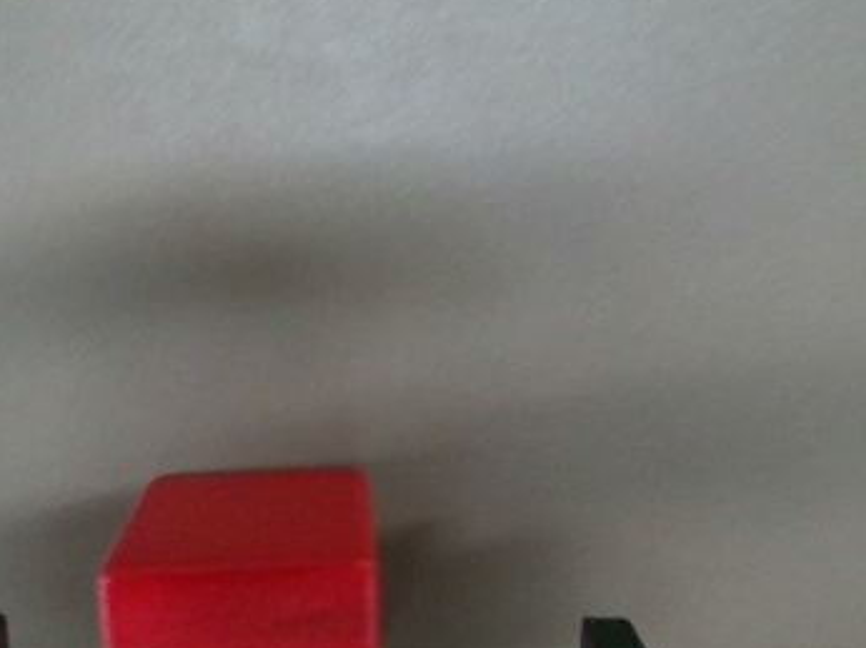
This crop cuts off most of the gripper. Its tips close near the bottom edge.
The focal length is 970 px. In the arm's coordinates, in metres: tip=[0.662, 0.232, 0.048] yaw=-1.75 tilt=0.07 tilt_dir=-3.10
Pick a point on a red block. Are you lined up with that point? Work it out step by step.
Red block: pixel (244, 639)
Where the gripper would land: (300, 601)
Error right in the image: about -0.011 m
Error up in the image: about -0.008 m
Image right, in the arm's axes = (cos(yaw), sin(yaw)) = (cos(-1.75), sin(-1.75)) = (-0.178, -0.984)
Image up, in the arm's axes = (-sin(yaw), cos(yaw)) = (0.984, -0.178)
Move = error right * image right + error up * image up = -0.011 * (-0.178, -0.984) + (-0.008) * (0.984, -0.178) = (-0.006, 0.012) m
Target = tip + move = (0.662, 0.232) + (-0.006, 0.012) = (0.656, 0.244) m
Length of the move = sqrt((-0.006)^2 + 0.012^2) = 0.013 m
Lined up (within 0.02 m)? 0.013 < 0.02, so yes
